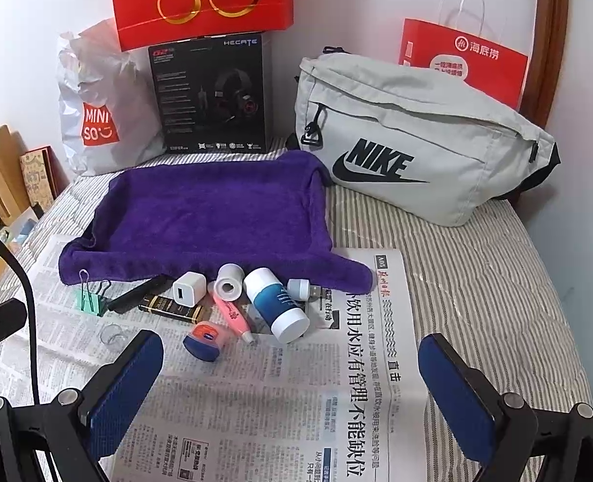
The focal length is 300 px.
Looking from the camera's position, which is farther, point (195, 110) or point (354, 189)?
point (195, 110)

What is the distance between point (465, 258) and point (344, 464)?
0.303 m

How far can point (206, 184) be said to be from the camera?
466 mm

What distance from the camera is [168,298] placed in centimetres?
30.5

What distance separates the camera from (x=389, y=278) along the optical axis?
1.083 ft

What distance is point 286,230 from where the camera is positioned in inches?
15.38

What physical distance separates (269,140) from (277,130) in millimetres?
55

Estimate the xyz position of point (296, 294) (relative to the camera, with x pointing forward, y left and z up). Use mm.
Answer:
(309, 0, -56)

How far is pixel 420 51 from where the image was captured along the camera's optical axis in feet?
1.273

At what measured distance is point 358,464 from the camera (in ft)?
0.639

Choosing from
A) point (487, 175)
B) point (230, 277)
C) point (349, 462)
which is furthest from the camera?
point (487, 175)

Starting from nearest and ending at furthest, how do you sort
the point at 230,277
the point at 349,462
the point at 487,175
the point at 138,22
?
the point at 349,462 → the point at 230,277 → the point at 487,175 → the point at 138,22

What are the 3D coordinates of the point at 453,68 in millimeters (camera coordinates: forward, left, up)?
(393, -264, 290)

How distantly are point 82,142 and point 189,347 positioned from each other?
0.476 metres

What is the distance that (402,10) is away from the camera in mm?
415

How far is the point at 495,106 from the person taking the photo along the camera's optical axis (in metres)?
0.312

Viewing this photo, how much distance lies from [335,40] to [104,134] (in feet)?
1.520

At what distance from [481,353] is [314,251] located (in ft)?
0.725

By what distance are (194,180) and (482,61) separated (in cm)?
53.6

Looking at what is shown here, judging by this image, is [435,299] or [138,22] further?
[138,22]

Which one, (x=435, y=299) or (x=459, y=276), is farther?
(x=459, y=276)

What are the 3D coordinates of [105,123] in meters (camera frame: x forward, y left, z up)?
(0.423, 0.336, 0.210)

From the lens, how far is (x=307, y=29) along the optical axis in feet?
1.510
